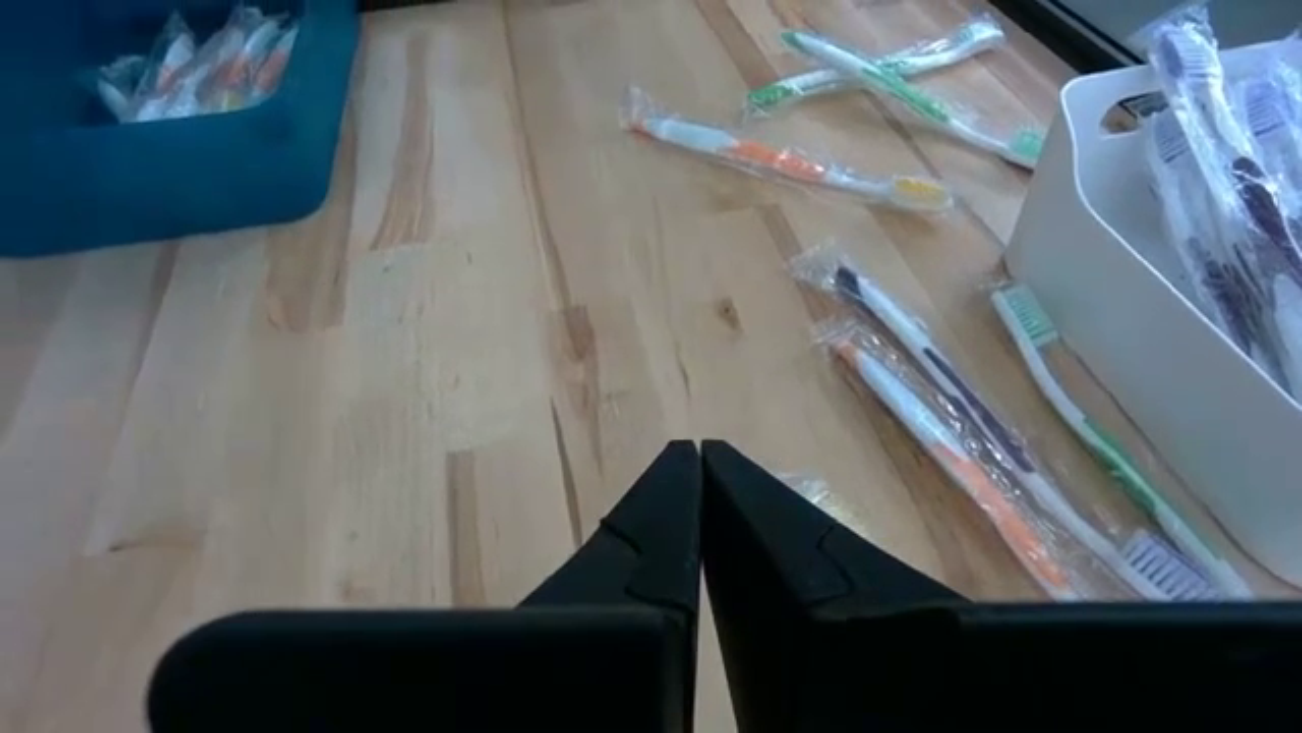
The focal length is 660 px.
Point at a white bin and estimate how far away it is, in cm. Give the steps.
Location: (1217, 418)
Endpoints: (1058, 119), (1249, 553)
Apparent size = sqrt((1249 - 1058)^2 + (553 - 119)^2) = 474 px
Real size: about 16.6 cm
Distance = focal length * real size / apparent size = 660 * 16.6 / 474 = 23.1 cm
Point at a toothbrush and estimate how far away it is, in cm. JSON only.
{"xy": [1032, 332], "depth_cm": 27.2}
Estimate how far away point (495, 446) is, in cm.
25.7
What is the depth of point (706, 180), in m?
0.36
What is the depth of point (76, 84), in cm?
41.8
